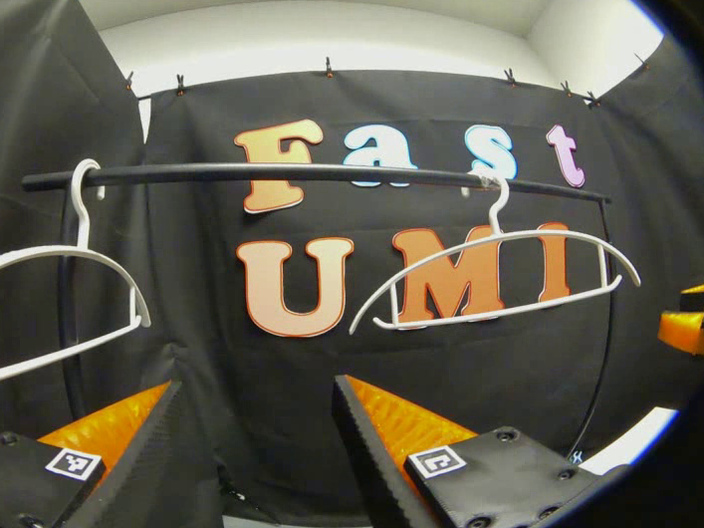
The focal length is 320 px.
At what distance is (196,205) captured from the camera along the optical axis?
89.0cm

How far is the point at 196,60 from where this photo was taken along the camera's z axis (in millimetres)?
1431

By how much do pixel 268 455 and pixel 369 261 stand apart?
2.656 ft

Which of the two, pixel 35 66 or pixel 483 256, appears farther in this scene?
pixel 483 256

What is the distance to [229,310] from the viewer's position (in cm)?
87.8

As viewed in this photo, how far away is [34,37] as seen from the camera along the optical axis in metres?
0.23

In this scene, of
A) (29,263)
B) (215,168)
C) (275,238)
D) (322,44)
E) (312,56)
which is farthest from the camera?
(322,44)

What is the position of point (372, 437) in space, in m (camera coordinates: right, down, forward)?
(0.013, 0.072, 0.102)

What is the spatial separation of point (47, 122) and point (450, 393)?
1345 mm

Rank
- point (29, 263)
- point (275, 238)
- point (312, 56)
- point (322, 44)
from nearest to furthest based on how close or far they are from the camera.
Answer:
point (29, 263) → point (275, 238) → point (312, 56) → point (322, 44)

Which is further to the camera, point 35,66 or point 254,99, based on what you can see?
point 254,99

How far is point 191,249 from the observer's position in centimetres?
86.9

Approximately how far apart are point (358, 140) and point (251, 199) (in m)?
0.40

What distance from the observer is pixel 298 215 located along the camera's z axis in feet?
2.91

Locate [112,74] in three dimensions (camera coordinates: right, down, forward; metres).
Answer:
(-0.715, -0.701, 0.624)

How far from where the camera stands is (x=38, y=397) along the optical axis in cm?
29.5

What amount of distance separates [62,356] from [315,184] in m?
0.82

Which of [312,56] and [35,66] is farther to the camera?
[312,56]

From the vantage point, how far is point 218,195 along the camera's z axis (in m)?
0.89

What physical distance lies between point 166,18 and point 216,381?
2686 millimetres

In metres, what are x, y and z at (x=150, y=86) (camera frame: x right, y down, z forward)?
(-0.794, -0.864, 0.945)

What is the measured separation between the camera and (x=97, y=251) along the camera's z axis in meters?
0.56

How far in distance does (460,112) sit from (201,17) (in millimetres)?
2009
